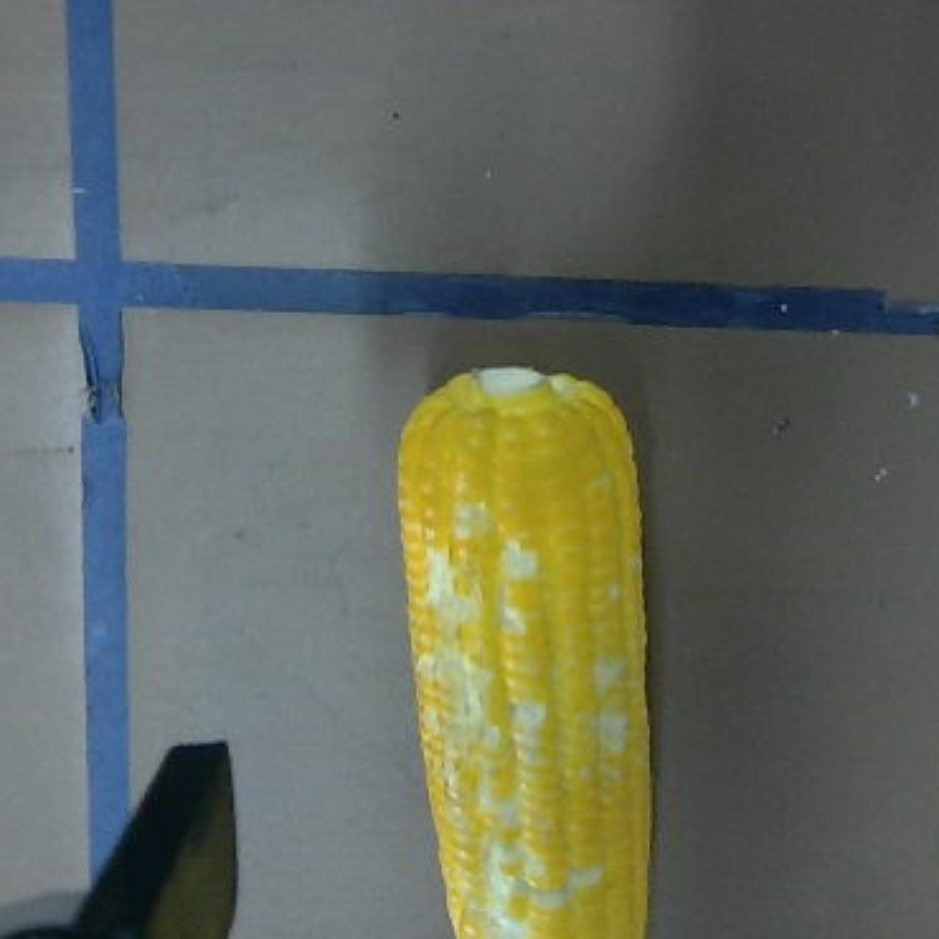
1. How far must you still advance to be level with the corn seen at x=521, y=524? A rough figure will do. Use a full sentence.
Ignoring sideways offset, the corn seen at x=521, y=524 is ahead of the fingertips along the gripper's pointing direction by 0.06 metres.
